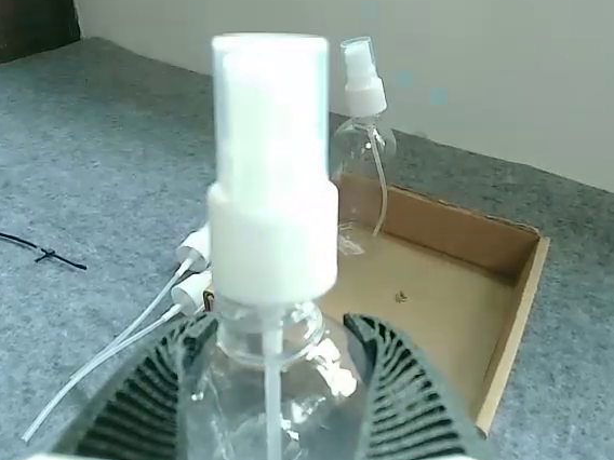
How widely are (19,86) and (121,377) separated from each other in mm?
594

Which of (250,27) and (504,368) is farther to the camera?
(250,27)

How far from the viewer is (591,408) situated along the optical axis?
0.260 meters

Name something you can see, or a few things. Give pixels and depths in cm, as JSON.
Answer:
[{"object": "spray-topped bottle", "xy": [270, 393], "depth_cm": 9.7}]

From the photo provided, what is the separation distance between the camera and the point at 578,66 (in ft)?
1.258

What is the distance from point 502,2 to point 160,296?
34.3cm

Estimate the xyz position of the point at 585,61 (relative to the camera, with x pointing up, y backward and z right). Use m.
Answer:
(0.131, -0.379, 0.216)

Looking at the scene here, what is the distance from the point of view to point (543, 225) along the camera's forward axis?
38.3 cm

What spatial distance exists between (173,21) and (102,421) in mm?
598

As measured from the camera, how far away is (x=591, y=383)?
0.272 metres

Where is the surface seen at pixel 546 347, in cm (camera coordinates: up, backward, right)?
(-6.9, -29.1, 14.2)

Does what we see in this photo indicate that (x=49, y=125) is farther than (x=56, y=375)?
Yes

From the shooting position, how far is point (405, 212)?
0.350 m

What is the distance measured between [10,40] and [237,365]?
27.72 inches

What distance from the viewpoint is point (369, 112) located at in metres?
0.283

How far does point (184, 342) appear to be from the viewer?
103mm

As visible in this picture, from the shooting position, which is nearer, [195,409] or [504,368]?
[195,409]

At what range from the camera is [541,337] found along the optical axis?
11.68 inches
